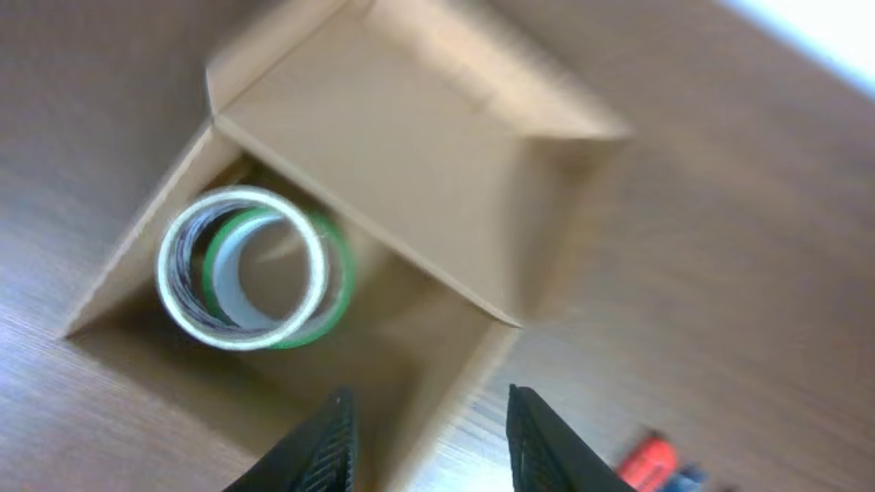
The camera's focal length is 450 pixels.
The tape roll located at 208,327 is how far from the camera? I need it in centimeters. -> About 25.3 centimeters
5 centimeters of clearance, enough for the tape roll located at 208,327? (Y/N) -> N
